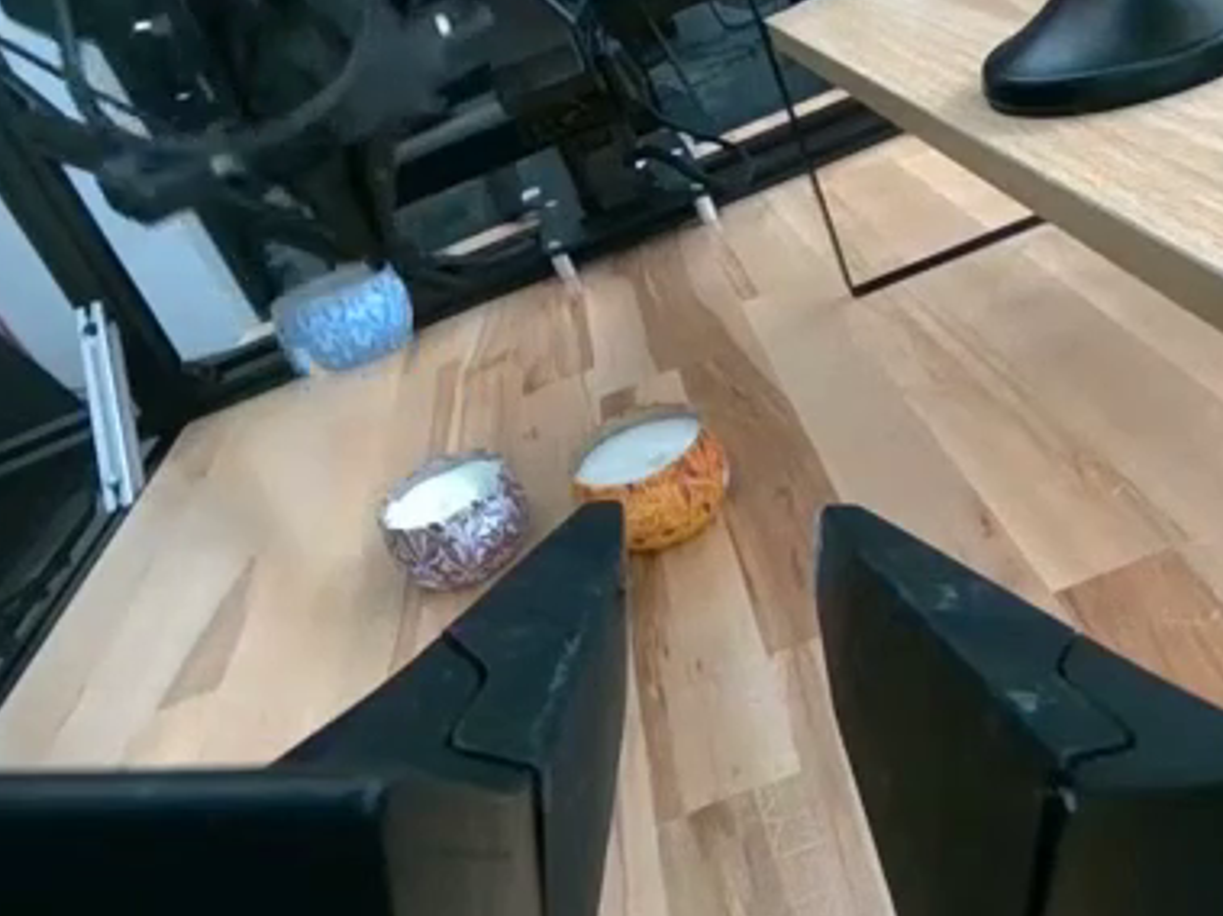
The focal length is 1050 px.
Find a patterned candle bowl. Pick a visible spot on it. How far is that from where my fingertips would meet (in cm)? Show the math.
Where the fingertips would meet: pixel (743, 544), depth ≈ 10.9 cm
Patterned candle bowl: pixel (450, 517), depth ≈ 42.9 cm
Ahead = object depth - fingertip depth = 42.9 - 10.9 = 32.0 cm
Right of the fingertips ≈ -8.9 cm
Down from the fingertips ≈ 4.3 cm
Straight-line distance = √(ahead² + right² + down²) = √(32.0² + (-8.9)² + 4.3²) = 33.5 cm
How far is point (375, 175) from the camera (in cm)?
46.0
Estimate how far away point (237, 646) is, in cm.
47.3
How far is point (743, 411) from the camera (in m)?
0.49
